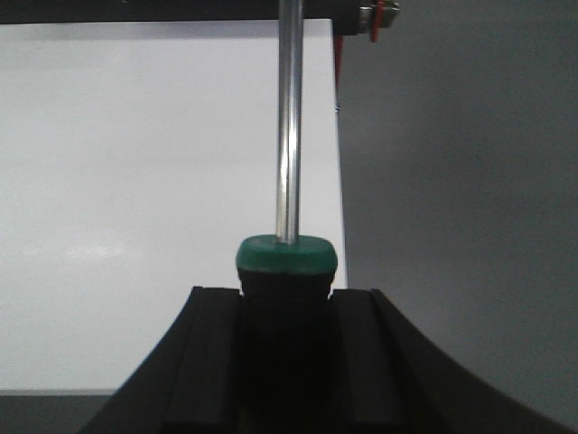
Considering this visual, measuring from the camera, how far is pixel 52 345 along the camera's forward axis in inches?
18.65

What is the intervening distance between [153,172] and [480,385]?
602mm

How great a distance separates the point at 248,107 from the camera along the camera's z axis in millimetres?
719

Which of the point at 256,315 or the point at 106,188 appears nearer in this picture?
the point at 256,315

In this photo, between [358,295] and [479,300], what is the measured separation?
1325 millimetres

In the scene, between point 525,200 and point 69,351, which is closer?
point 69,351

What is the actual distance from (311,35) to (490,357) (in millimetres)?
942

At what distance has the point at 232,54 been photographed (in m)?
0.812

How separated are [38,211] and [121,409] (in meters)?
0.600

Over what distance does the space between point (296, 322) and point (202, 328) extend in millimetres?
23

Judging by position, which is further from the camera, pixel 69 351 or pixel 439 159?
pixel 439 159

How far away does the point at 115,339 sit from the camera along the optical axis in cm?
47.6

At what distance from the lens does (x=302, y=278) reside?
0.101 meters

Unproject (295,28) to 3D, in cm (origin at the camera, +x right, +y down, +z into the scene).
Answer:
(0.2, -4.4, 11.6)

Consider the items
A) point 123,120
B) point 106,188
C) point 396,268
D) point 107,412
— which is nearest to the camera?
point 107,412

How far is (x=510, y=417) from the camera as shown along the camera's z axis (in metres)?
0.065

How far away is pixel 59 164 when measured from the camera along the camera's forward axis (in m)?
0.643

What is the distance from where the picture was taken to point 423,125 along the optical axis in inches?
70.03

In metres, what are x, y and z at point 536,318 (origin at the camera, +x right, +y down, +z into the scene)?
(0.683, 0.327, 1.255)

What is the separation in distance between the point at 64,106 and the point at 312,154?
0.411m

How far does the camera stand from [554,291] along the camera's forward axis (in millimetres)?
1303

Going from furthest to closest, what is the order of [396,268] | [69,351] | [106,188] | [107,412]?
[396,268], [106,188], [69,351], [107,412]

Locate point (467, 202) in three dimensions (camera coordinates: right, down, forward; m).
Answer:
(0.601, 0.004, 1.526)
